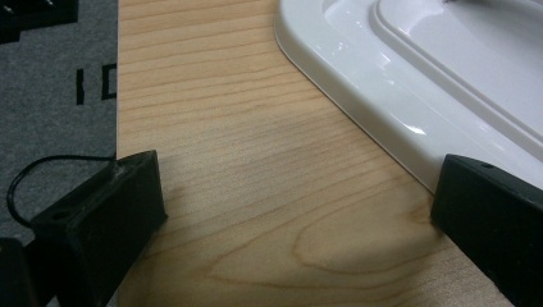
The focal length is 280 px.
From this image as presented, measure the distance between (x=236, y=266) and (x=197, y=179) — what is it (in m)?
0.03

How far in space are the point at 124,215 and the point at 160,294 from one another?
36mm

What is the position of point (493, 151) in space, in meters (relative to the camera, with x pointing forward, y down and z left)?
(0.108, -0.001, -0.087)

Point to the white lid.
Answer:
[396,77]

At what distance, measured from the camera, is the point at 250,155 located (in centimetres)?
10.8

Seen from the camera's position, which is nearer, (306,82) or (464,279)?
(464,279)

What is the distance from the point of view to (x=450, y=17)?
0.14 metres

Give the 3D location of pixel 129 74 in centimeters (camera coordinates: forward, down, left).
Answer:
(12.5, -3.6, 6.4)

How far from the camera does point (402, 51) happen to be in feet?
0.42

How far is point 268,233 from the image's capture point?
96mm

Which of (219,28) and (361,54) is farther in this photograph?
(219,28)

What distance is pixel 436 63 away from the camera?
124mm

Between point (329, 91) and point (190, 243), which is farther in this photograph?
point (329, 91)

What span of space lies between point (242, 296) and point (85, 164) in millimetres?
863

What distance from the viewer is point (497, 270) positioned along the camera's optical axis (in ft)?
0.21

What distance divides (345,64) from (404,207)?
0.196ft

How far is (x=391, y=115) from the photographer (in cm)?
10.3

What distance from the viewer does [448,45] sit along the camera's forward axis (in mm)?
132
